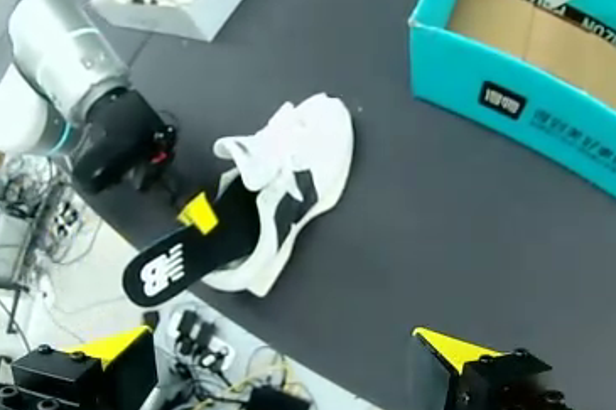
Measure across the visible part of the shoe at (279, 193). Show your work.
True size ≈ 23.2 cm
Edges: (272, 285), (287, 104)
Apparent size = √((287 - 272)² + (285 - 104)²) = 182 px
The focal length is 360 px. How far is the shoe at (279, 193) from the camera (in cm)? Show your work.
Distance = focal length · true size / apparent size = 360 · 23.2 / 182 = 45.9 cm
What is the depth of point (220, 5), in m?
0.594
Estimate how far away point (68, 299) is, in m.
1.585
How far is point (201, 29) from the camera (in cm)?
59.4
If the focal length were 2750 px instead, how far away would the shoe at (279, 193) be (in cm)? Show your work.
Distance = focal length · true size / apparent size = 2750 · 23.2 / 182 = 350.5 cm
